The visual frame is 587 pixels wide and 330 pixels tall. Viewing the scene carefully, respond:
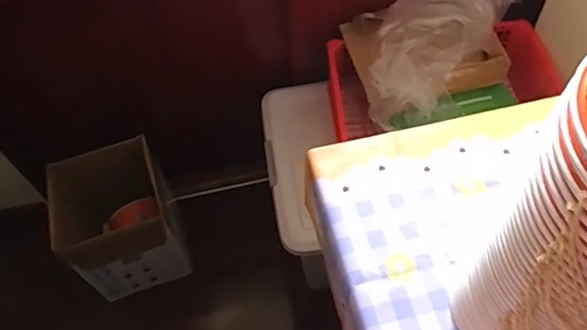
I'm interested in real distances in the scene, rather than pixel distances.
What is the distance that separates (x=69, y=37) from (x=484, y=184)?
0.796m

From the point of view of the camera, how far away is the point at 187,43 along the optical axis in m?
1.080

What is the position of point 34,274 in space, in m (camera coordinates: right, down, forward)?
(-0.727, 0.307, 1.359)

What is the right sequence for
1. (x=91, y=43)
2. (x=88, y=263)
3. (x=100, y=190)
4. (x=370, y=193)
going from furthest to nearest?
(x=100, y=190), (x=88, y=263), (x=91, y=43), (x=370, y=193)

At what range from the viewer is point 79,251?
1.022m

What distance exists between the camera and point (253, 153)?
141.1cm

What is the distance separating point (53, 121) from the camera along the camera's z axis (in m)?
1.097

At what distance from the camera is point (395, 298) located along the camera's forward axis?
529 millimetres

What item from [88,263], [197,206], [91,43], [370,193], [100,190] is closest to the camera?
[370,193]

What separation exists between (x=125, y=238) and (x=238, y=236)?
0.516m

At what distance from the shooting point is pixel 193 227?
1479mm

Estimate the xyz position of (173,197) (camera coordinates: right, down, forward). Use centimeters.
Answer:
(-35.1, 9.5, 141.5)

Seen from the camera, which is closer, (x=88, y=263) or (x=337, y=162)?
(x=337, y=162)

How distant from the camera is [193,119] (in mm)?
1274

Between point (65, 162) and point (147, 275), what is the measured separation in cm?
34.9

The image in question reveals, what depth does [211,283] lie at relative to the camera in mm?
1559

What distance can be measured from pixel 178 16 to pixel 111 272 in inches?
24.39

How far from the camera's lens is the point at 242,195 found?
4.844 ft

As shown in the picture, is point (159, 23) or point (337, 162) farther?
point (159, 23)

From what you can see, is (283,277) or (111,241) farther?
(283,277)

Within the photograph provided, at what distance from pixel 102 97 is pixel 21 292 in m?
0.665

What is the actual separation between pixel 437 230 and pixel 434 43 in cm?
53.9

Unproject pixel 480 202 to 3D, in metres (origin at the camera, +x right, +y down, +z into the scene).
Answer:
(0.233, 0.046, 0.602)
